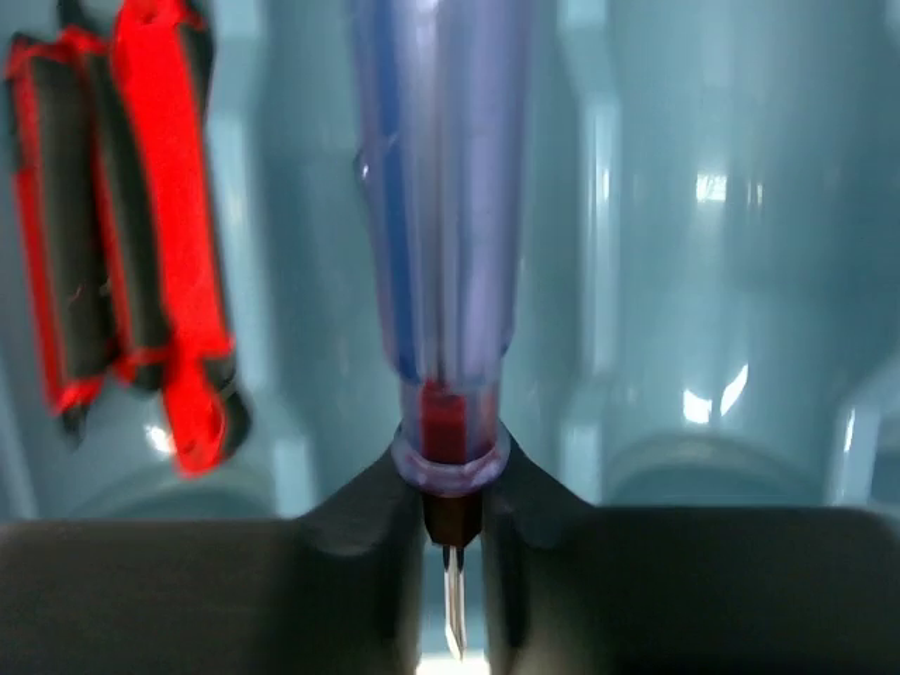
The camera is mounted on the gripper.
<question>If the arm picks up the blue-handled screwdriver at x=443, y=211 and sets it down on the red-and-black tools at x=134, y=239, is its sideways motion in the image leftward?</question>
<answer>Yes</answer>
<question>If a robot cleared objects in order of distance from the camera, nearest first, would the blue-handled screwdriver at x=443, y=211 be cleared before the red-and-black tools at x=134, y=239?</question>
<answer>Yes</answer>
